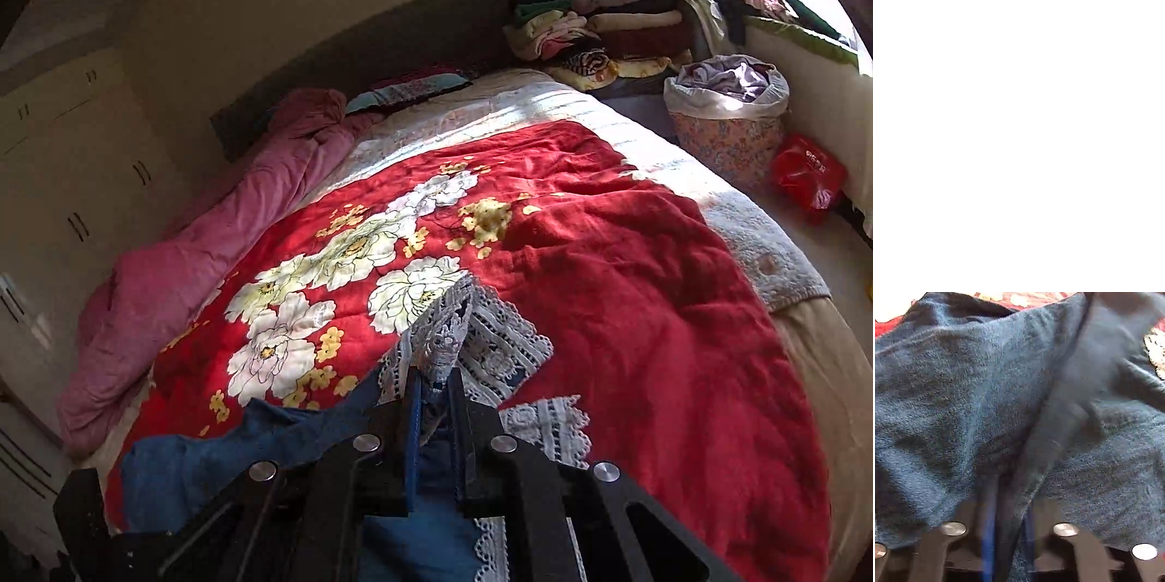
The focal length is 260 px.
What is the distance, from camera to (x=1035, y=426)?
0.137 m

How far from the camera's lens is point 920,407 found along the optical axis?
3.95 inches

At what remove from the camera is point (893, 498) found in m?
0.092

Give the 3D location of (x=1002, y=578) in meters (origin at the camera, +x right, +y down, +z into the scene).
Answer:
(-0.007, 0.062, 0.100)

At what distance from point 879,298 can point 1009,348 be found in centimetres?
13.8

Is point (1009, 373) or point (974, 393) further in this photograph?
point (1009, 373)

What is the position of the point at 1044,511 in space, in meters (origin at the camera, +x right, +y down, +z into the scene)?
(0.009, 0.027, 0.091)

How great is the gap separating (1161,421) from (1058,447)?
110mm

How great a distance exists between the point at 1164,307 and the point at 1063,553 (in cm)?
19.0

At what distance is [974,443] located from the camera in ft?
0.396

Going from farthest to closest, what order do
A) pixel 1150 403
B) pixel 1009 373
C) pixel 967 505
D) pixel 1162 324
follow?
pixel 1162 324 → pixel 1150 403 → pixel 1009 373 → pixel 967 505

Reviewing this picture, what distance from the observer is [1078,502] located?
5.24 inches

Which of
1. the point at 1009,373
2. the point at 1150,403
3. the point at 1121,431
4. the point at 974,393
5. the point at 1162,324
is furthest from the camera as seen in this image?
the point at 1162,324

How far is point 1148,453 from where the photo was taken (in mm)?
167

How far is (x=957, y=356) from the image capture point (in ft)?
0.363

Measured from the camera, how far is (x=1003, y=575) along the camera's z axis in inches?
3.93

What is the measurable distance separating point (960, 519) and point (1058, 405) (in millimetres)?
88

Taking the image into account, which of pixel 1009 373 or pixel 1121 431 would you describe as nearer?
pixel 1009 373

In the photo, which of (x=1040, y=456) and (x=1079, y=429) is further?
(x=1079, y=429)

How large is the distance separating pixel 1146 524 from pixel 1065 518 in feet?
0.291

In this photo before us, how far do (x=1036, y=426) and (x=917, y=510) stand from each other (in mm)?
75

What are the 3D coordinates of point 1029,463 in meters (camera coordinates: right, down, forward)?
(0.005, 0.013, 0.127)

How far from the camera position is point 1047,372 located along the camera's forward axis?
5.93 inches
